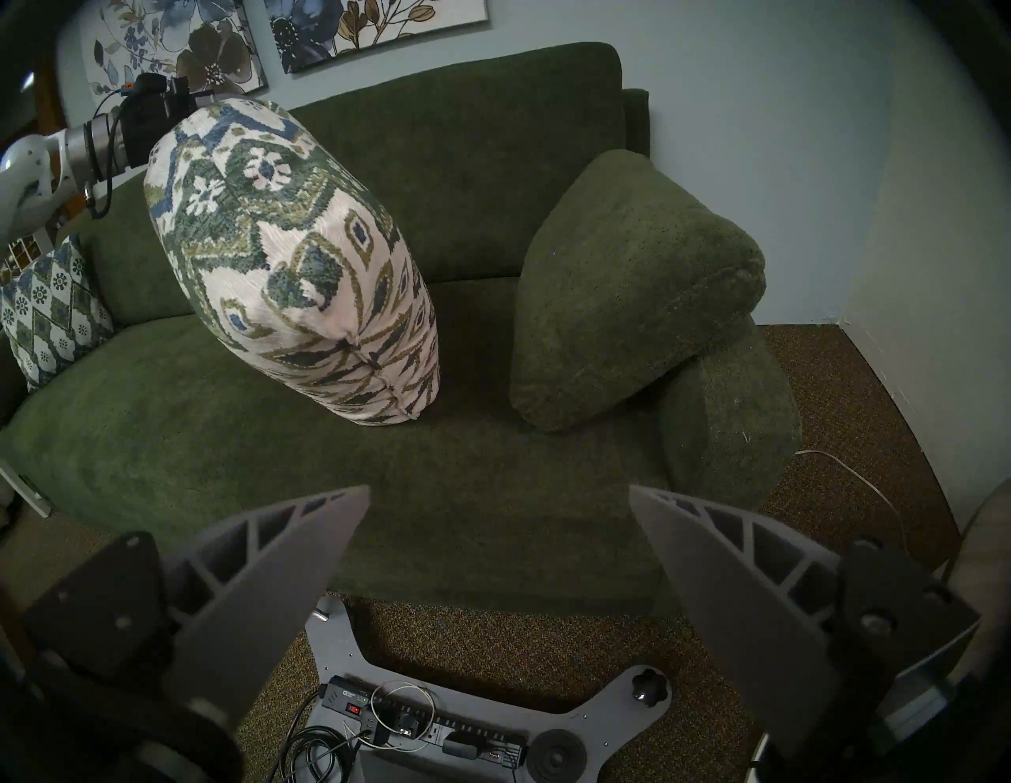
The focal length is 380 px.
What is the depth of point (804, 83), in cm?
79.9
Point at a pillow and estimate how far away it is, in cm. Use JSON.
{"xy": [637, 276], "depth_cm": 33.7}
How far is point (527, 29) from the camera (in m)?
0.852
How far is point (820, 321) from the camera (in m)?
1.314
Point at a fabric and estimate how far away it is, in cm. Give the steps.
Pixel: (468, 150)
Edges: (452, 65), (489, 277)
Span in pixels = sqrt((489 - 452)^2 + (277 - 65)^2) = 215 px
Physical span ≈ 44.5 cm
Distance = focal length * physical span / span in pixels = 380 * 44.5 / 215 = 78.7 cm
